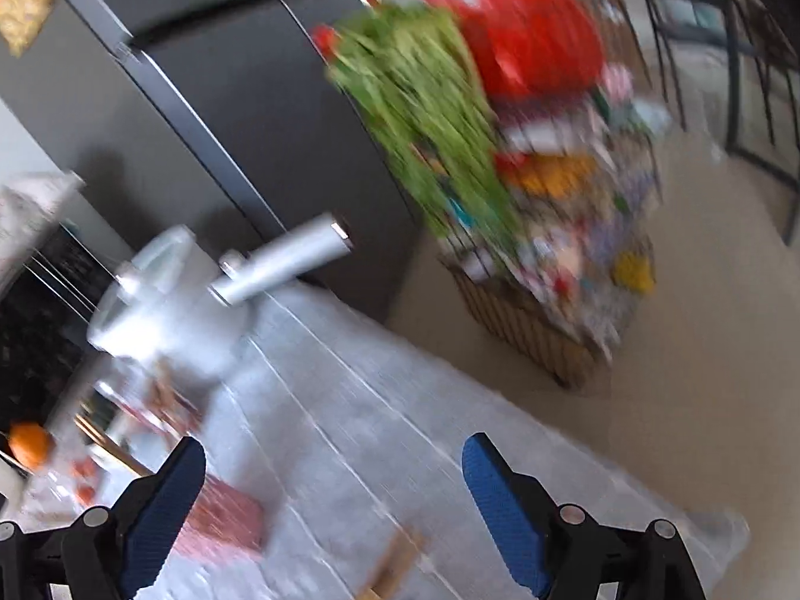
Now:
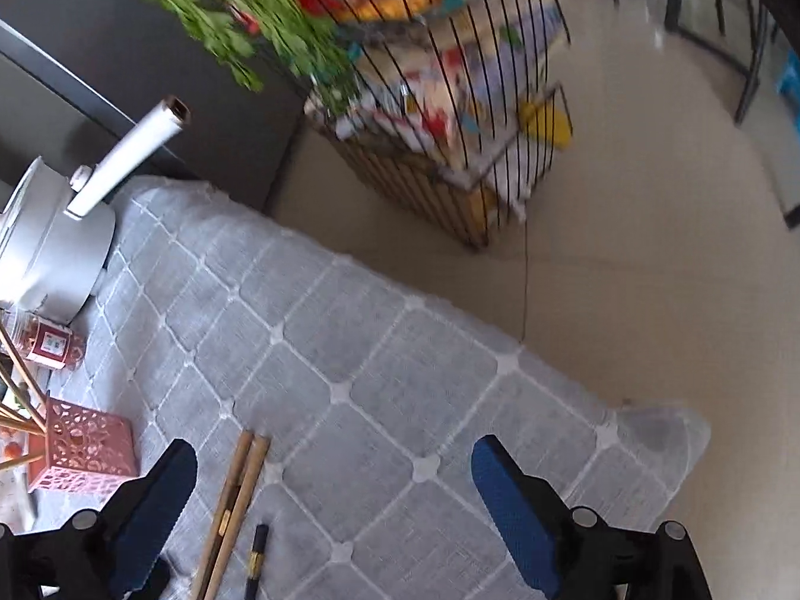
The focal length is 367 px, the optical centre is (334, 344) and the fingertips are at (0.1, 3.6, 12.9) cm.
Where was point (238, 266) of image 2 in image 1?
[401, 388]
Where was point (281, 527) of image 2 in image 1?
out of view
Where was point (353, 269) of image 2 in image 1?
[504, 403]
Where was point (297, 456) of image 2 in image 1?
[453, 552]
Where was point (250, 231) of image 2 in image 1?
[410, 358]
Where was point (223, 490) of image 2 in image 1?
[370, 575]
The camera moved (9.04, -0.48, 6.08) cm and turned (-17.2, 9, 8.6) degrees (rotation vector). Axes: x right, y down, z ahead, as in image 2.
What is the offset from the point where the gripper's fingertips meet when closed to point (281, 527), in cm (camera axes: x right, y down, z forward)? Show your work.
In image 1: out of view, so can't triangulate
Depth ≈ 21.7 cm
Right of the camera ≈ -3.5 cm
Down from the camera ≈ 12.0 cm
Offset = (right, down, depth) - fingertips = (-3.5, 12.0, 21.7) - (0.1, 3.6, 12.9) = (-3.6, 8.4, 8.8) cm
Would the fingertips close on that exact spot? no
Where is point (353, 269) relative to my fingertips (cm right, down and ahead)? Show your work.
In image 1: (504, 403)
Lens distortion: too large to triangulate
Depth ≈ 25.5 cm
Right of the camera = (x - centre x) · depth / focal length = (353 - 334) · 25.5 / 367 = 1.3 cm
Down from the camera = (y - centre y) · depth / focal length = (269 - 344) · 25.5 / 367 = -5.2 cm
Offset = (right, down, depth) - fingertips = (1.3, -5.2, 25.5) - (0.1, 3.6, 12.9) = (1.2, -8.8, 12.6) cm
Would the fingertips close on that exact spot? no
